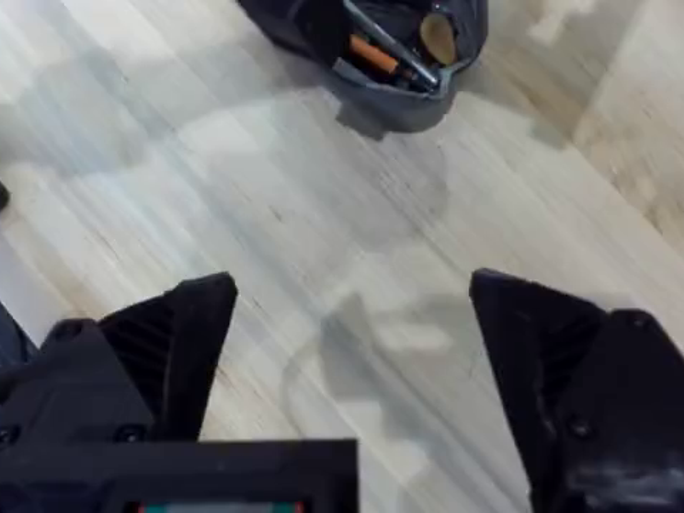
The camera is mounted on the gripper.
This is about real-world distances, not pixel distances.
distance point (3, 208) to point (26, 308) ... 9.3 cm
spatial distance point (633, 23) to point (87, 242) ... 48.5 cm
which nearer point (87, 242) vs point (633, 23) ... point (633, 23)
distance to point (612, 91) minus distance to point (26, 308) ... -6.6 cm
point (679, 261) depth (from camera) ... 39.3 cm
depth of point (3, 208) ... 47.2 cm
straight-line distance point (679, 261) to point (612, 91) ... 14.0 cm
